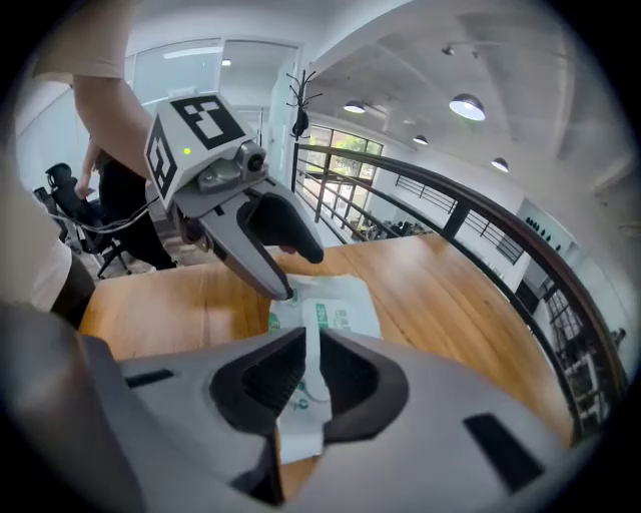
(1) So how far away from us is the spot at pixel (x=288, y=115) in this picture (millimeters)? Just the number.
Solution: 1483
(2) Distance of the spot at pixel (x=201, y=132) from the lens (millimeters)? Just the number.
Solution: 83
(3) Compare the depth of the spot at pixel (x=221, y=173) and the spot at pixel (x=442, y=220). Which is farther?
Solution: spot at pixel (x=442, y=220)
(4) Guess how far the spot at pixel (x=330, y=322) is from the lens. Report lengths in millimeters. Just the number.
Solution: 152
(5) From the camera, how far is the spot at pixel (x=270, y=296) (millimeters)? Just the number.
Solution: 119
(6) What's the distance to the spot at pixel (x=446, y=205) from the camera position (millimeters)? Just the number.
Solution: 4350
